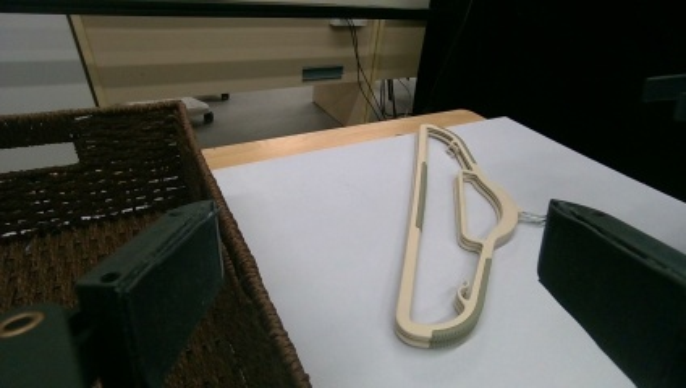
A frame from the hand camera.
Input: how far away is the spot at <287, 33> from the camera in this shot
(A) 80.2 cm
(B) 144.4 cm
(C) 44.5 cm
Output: (B)
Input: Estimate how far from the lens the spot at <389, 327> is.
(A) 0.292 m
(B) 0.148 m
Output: (A)
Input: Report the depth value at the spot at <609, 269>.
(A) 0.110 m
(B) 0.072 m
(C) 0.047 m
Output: (B)
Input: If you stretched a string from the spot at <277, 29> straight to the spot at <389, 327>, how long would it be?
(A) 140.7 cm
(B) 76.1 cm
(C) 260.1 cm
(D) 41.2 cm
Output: (A)
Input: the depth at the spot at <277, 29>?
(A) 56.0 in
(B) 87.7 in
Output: (A)
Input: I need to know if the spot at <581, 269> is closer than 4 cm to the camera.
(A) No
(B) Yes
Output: (A)
